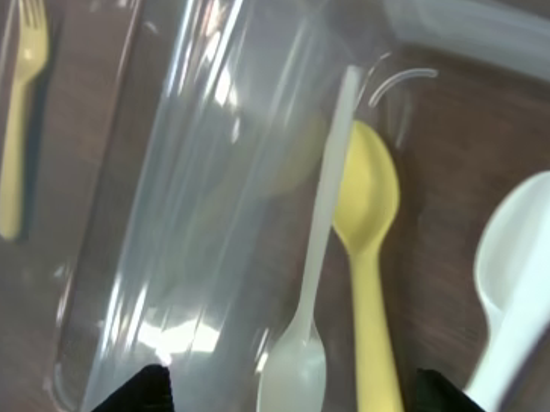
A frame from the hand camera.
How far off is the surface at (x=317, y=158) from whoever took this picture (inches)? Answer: 9 inches or so.
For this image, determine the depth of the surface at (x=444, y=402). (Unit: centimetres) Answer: About 8 centimetres from the camera.
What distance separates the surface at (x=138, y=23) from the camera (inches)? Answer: The depth is 11 inches.
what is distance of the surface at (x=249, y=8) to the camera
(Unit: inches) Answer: It's 9 inches away.
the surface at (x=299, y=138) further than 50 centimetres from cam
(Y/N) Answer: N
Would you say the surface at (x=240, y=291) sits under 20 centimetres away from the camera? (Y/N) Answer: N
